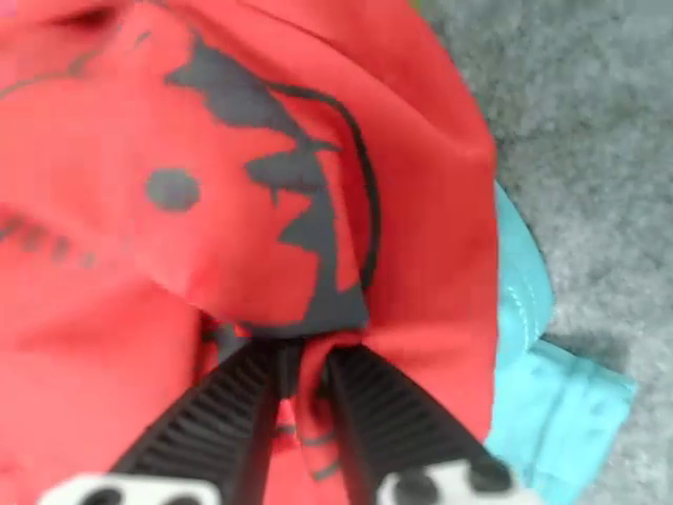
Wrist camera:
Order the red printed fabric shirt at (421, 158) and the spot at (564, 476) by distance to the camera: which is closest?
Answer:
Closer: the red printed fabric shirt at (421, 158)
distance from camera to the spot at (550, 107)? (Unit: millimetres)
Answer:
About 142mm.
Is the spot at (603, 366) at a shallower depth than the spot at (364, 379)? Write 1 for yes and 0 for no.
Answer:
0
